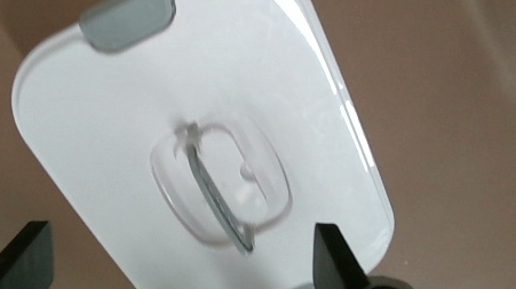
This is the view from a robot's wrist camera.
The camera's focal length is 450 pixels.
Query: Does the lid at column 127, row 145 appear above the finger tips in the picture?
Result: Yes
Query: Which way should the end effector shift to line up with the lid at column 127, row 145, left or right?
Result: Left
